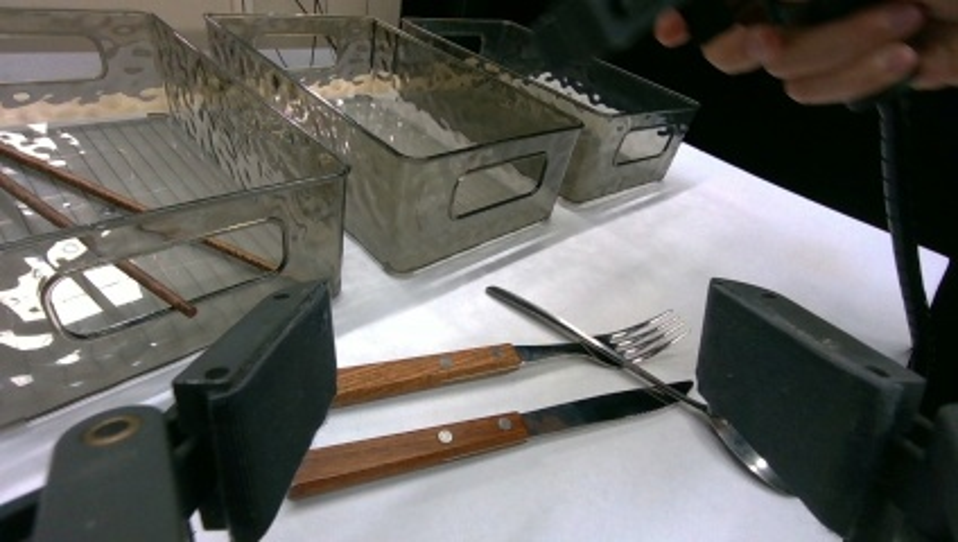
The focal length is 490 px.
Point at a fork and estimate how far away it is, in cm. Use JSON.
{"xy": [387, 378], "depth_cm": 21.7}
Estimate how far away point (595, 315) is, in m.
0.297
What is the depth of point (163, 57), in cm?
35.3
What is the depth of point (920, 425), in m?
0.065
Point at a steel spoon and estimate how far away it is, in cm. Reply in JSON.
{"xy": [613, 357], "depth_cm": 26.4}
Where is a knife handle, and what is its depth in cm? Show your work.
Pixel: (344, 466)
Endpoints: (402, 434), (410, 469)
Apparent size = √((410 - 402)² + (469 - 434)²) = 36 px
Real size ≈ 1.4 cm
Depth = focal length × real size / apparent size = 490 × 1.4 / 36 = 19.1 cm
